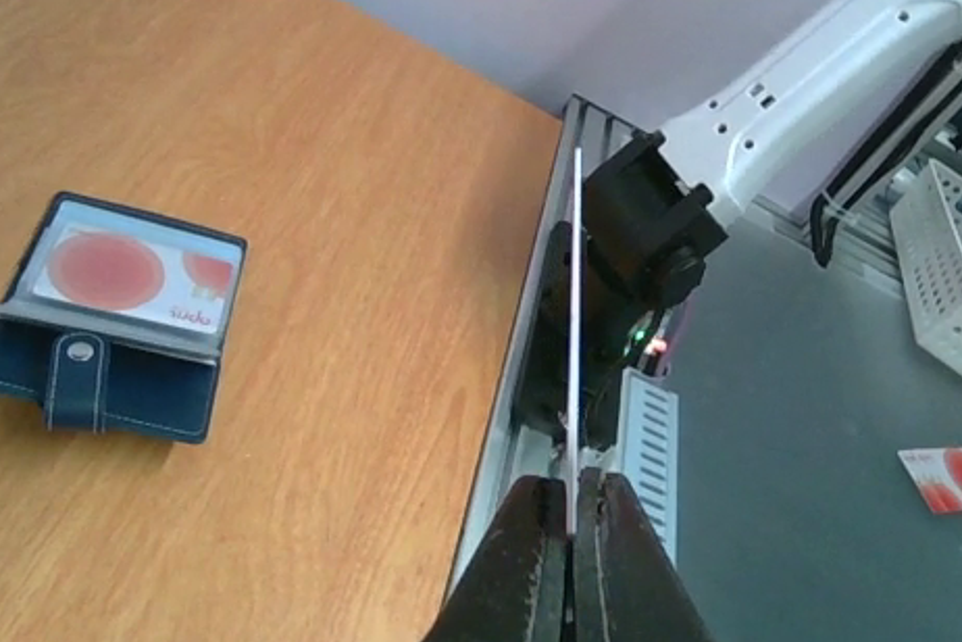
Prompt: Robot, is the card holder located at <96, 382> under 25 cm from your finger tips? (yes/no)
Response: no

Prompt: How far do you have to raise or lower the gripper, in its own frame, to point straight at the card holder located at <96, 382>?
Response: 13.4 cm down

